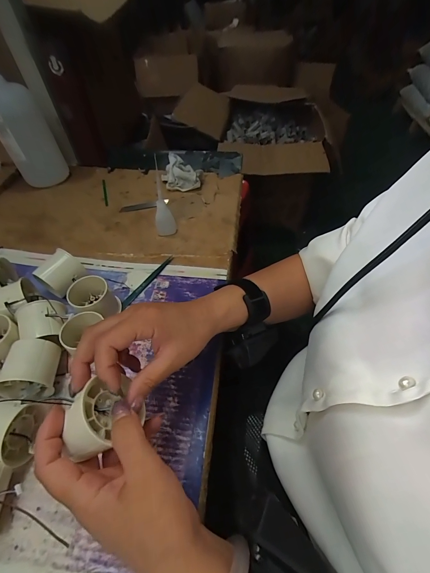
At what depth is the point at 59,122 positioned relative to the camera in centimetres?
60.4

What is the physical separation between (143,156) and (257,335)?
1.943 ft

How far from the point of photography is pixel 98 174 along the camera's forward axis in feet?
2.058

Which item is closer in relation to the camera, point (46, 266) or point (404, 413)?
point (404, 413)

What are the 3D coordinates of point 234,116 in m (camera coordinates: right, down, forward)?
(0.120, -1.037, 1.644)

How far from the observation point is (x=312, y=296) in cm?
36.4

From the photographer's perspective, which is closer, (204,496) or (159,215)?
(204,496)

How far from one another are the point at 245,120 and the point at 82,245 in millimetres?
1550

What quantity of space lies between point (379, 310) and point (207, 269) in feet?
0.871

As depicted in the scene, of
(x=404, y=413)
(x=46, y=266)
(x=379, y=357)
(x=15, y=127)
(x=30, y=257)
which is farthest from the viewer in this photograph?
(x=15, y=127)

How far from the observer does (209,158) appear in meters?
0.679

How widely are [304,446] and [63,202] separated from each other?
1.943 ft

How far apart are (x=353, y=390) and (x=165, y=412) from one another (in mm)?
198

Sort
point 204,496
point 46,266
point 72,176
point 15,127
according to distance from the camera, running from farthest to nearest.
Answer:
point 72,176 > point 15,127 > point 46,266 > point 204,496

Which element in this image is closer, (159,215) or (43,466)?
(43,466)

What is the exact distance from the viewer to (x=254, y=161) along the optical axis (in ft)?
3.912

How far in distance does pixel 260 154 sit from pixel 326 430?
126.4cm

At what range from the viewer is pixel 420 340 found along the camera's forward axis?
18.3 centimetres

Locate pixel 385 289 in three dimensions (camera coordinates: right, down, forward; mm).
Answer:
(138, 2, 217)

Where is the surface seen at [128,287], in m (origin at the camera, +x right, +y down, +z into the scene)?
(-0.132, 0.001, 0.414)

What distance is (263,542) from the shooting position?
0.609 ft

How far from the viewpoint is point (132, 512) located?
169 millimetres

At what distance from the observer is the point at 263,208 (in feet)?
4.893
